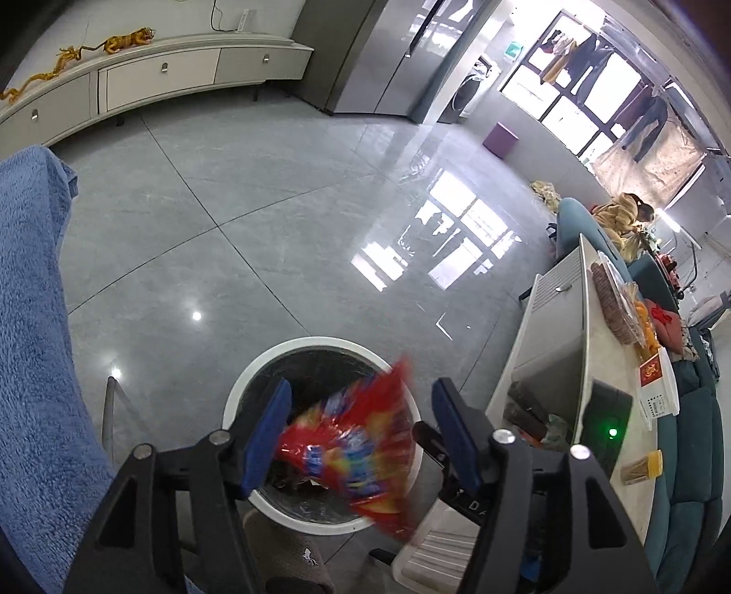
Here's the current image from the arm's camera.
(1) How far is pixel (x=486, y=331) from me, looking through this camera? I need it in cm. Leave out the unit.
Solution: 91.9
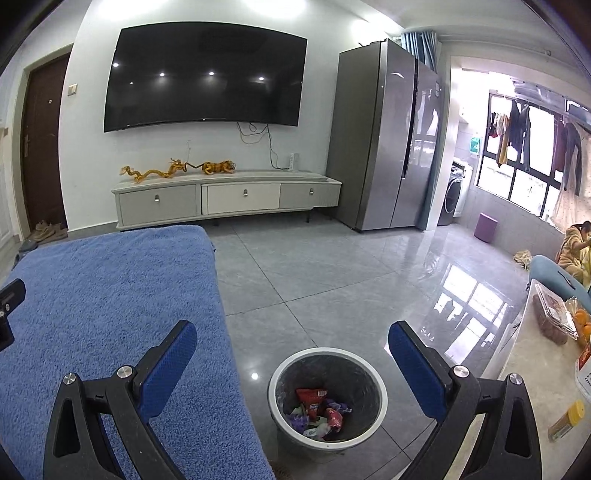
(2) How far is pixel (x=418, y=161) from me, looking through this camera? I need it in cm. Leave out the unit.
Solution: 187.4
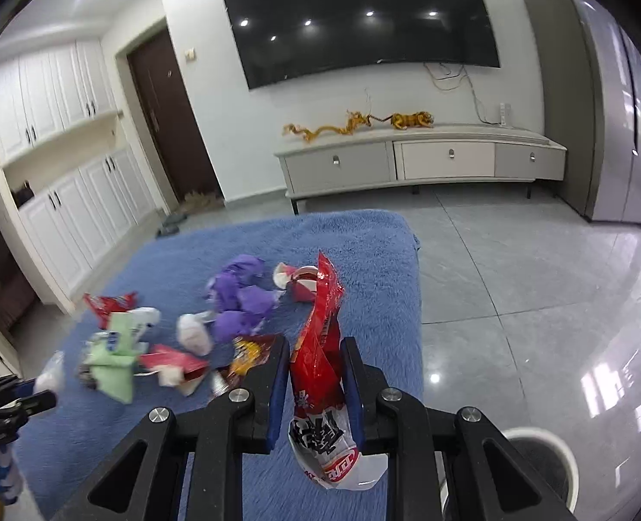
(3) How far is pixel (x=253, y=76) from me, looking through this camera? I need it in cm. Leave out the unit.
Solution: 127.4
